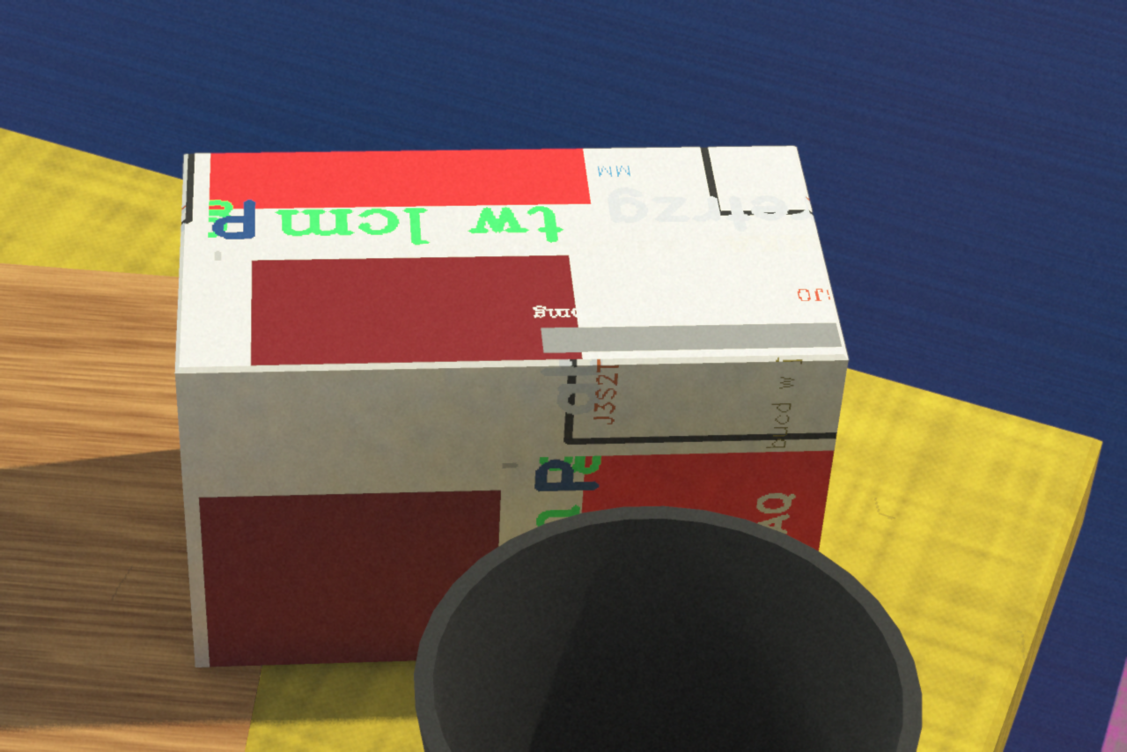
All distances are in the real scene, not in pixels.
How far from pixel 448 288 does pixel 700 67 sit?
46.1 cm

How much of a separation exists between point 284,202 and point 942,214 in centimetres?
47.0

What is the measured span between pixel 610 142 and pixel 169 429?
423 mm

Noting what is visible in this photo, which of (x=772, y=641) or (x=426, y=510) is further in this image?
(x=426, y=510)

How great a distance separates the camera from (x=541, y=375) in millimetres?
482

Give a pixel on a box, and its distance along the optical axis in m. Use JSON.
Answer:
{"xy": [480, 371], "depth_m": 0.480}

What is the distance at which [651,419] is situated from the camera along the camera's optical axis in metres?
0.492

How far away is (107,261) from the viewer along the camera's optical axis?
62.2 cm

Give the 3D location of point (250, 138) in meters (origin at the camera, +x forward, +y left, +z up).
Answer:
(1.043, 0.123, 0.093)

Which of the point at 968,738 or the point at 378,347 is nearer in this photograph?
the point at 378,347

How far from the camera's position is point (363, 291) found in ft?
1.618

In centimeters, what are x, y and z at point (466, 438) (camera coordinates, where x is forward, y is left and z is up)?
(49.1, 1.8, -1.2)

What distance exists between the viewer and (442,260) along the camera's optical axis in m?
0.501

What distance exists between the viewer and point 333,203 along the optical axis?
1.681 ft

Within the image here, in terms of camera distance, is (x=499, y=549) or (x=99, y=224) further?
(x=99, y=224)

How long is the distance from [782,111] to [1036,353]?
130 millimetres

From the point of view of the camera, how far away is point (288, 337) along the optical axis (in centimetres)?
48.2

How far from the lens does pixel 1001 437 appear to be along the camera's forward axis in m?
0.590
